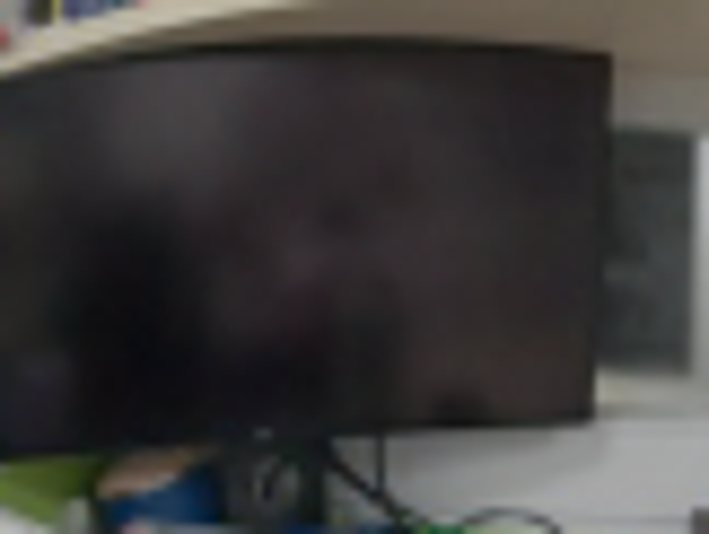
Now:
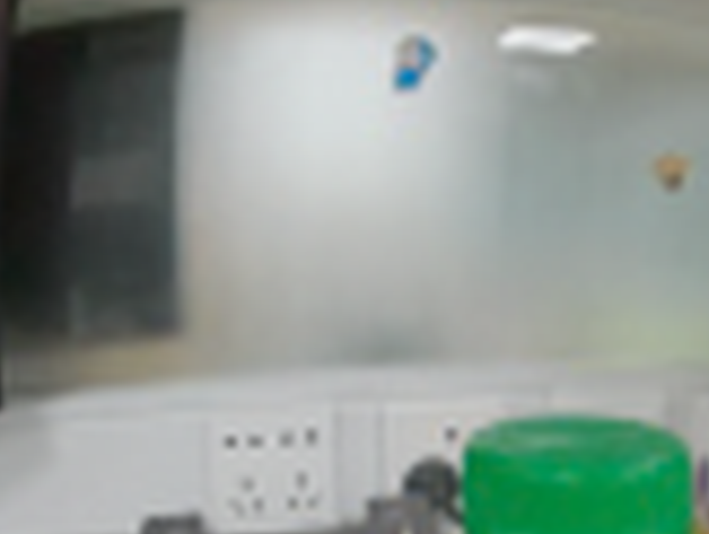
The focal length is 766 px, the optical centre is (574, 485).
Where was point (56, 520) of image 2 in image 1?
[600, 501]
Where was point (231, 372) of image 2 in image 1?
out of view
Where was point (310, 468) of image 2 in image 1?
out of view
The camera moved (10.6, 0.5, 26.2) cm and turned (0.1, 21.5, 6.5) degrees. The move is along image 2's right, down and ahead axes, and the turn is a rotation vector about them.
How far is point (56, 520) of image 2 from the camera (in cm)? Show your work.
In image 1: (600, 501)
Lens distortion: too large to triangulate
Depth ≈ 43.0 cm
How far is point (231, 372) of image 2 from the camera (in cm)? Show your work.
In image 1: out of view, so can't triangulate
Depth ≈ 47.0 cm
